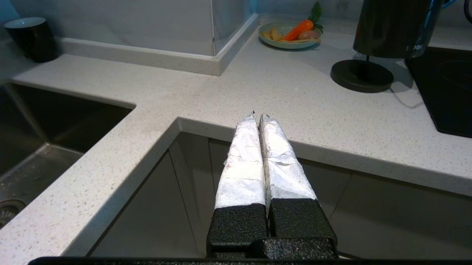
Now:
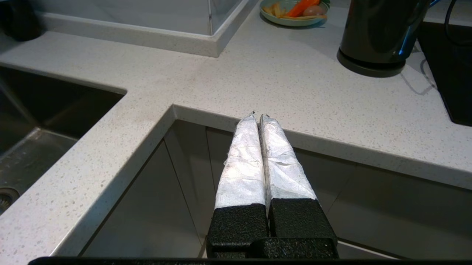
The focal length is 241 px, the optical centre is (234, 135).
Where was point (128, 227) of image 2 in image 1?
[133, 234]
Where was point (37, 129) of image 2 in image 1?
[47, 145]
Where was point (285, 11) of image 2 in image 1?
[282, 36]
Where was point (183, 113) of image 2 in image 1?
[187, 126]
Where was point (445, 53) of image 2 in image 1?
[430, 71]
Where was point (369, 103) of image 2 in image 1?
[361, 115]
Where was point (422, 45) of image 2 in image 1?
[408, 63]
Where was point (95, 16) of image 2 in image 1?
[108, 40]
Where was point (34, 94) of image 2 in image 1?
[48, 111]
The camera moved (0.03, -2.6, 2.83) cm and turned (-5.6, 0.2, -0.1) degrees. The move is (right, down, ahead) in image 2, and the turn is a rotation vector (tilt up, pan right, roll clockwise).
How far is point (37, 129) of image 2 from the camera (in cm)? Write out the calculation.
Match in image 1: (47, 145)
Lens distortion: small
Corrected for the turn = (47, 145) rotated by (5.6, -0.2, 0.1) degrees = (46, 121)
Shift in x = 46 − 37 = 9 px, too small to triangulate
Depth ≈ 72.4 cm
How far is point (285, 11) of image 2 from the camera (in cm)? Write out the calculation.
Match in image 1: (282, 36)
Lens distortion: small
Corrected for the turn = (282, 36) rotated by (5.6, -0.2, 0.1) degrees = (284, 7)
Shift in y = 7 − 11 = -4 px, too small to triangulate
Depth ≈ 69.7 cm
